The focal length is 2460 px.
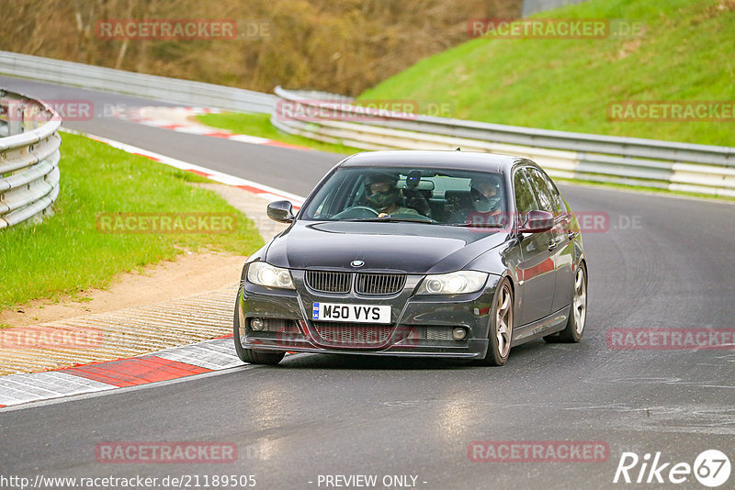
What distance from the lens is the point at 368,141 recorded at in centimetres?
5897

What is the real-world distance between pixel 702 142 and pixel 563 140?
5.68 m

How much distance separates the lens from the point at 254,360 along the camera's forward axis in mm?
17859

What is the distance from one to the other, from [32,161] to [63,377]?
10752 mm

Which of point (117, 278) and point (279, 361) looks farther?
point (117, 278)

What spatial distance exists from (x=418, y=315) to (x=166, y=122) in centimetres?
4958

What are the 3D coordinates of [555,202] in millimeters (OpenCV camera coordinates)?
(1679, -382, 21969)

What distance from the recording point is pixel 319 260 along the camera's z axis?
1711 centimetres

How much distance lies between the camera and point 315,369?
57.5ft

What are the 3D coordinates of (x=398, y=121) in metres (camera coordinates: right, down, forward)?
(0.73, -2.91, 57.94)

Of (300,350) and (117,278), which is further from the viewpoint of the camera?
(117,278)

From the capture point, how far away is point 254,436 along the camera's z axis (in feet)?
43.8

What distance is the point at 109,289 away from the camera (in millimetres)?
24531

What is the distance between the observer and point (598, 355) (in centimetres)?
1959

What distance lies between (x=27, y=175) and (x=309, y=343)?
10.6 meters

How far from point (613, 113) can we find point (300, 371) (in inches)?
1847

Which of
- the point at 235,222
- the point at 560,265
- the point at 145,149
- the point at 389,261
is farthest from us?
the point at 145,149

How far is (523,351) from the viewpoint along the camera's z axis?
65.1ft

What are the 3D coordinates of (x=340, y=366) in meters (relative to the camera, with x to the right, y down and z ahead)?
(-0.20, 0.88, 17.70)

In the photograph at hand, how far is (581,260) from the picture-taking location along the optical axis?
21734 millimetres

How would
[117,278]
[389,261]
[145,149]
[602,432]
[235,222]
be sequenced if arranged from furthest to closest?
[145,149] > [235,222] > [117,278] > [389,261] > [602,432]

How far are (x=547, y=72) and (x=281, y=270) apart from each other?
2130 inches

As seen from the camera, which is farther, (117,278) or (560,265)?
(117,278)
